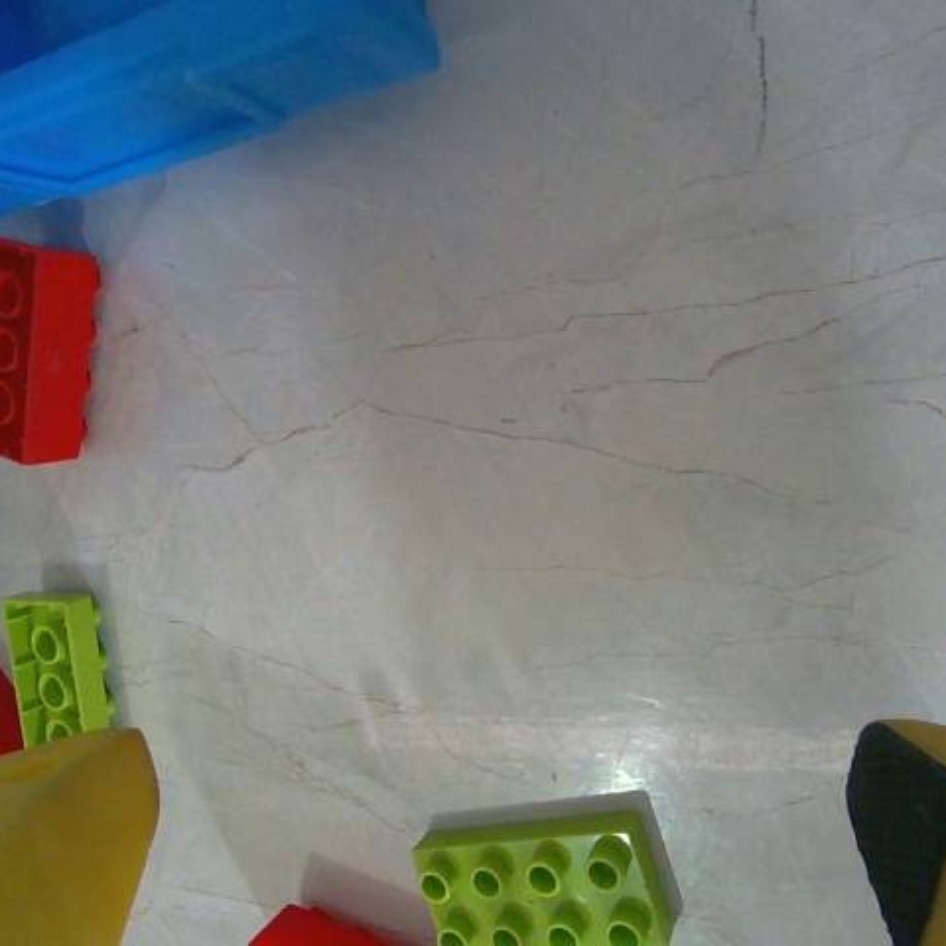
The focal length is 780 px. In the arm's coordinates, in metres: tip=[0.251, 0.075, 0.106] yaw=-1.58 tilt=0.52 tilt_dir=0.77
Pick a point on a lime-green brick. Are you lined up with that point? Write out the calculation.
Lime-green brick: at (550, 878)
Spot straight below the gripper: (654, 584)
Gap right in the image ≈ -0.024 m
Gap up in the image ≈ -0.075 m
Image right, in the arm's axes = (cos(yaw), sin(yaw)) = (cos(-1.58), sin(-1.58)) = (-0.009, -1.000)
Image up, in the arm's axes = (-sin(yaw), cos(yaw)) = (1.000, -0.009)
Move = gap right * image right + gap up * image up = -0.024 * (-0.009, -1.000) + (-0.075) * (1.000, -0.009) = (-0.075, 0.025) m
Goal = tip + move = (0.251, 0.075) + (-0.075, 0.025) = (0.176, 0.100) m
Length of the move = sqrt((-0.075)^2 + 0.025^2) = 0.079 m
Lined up (within 0.02 m)? 0.079 >= 0.02, so no
